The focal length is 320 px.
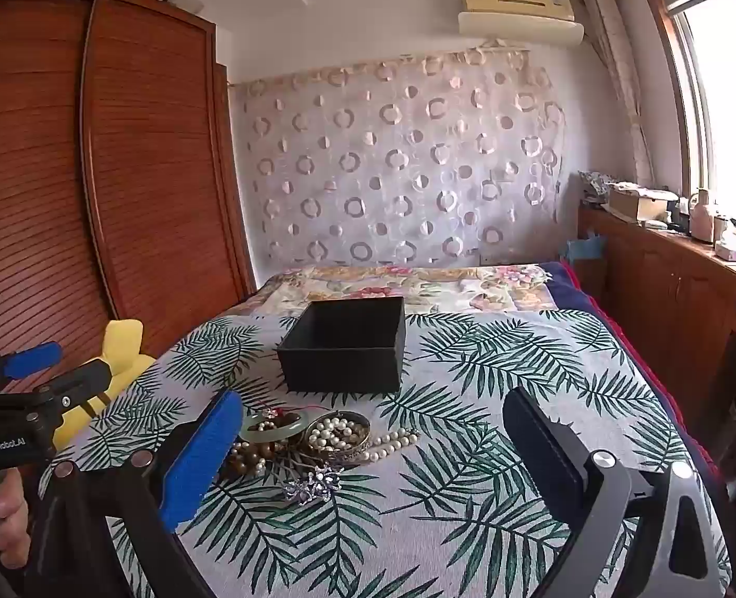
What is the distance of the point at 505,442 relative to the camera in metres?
0.238

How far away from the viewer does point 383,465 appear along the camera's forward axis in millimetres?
240

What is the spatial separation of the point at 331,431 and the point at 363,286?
46.91 inches

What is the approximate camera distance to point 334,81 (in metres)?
1.842

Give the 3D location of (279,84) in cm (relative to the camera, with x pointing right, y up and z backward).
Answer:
(-64.8, 156.3, -190.1)

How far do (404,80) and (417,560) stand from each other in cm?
229.2

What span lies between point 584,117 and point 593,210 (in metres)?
0.697

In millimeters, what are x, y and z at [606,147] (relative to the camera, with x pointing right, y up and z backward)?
(1673, 1076, -1604)

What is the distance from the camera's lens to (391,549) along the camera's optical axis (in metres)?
0.166

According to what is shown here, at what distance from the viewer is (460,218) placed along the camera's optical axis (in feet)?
6.771

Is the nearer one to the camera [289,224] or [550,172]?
[550,172]

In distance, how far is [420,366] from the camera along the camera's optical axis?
1.191 feet

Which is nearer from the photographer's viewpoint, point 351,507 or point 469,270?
point 351,507

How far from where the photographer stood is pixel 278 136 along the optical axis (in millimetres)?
2055

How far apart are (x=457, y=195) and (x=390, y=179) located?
1.517 ft

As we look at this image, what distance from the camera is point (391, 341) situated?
415mm

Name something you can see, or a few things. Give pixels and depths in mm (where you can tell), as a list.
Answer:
- bed [479, 498]: 193 mm
- open black box [346, 349]
- pale bangle [270, 427]

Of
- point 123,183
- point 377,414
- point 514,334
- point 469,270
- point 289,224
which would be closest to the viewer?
point 377,414
